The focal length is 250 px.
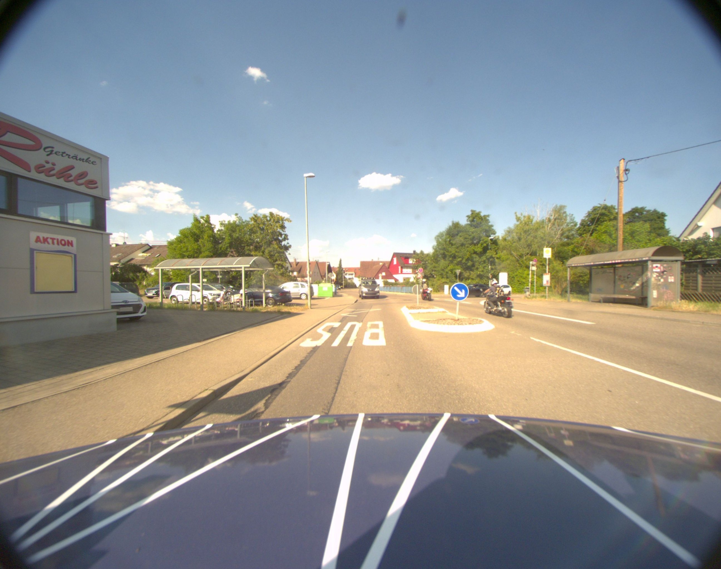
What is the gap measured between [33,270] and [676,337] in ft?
51.9

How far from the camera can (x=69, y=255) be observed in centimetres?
605

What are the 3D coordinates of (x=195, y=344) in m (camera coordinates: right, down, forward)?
(-4.52, 1.55, 6.90)

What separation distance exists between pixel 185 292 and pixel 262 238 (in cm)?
1933

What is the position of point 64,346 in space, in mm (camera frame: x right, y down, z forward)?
(-6770, 1353, 5754)

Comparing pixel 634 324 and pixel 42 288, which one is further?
pixel 634 324

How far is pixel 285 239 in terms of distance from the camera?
37544 mm

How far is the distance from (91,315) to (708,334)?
16.7 metres

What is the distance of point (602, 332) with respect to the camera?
7.80 m

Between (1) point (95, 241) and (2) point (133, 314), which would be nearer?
(1) point (95, 241)

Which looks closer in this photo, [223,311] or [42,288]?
[42,288]

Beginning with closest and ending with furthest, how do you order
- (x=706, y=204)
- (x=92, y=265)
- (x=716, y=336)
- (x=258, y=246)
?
(x=92, y=265)
(x=716, y=336)
(x=706, y=204)
(x=258, y=246)

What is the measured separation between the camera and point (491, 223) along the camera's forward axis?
3890 cm

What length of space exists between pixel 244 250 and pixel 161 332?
30623mm

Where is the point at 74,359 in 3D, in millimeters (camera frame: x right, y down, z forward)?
(-5834, 1457, 5138)

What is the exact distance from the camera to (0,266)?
198 inches

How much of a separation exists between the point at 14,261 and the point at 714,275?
27.6m

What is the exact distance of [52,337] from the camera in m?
5.72

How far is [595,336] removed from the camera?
7.30 meters

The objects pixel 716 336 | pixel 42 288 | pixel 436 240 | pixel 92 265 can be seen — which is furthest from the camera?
pixel 436 240

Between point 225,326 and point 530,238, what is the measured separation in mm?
48382

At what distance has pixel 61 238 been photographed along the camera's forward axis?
5.92 meters

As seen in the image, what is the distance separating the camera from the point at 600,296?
14362 millimetres
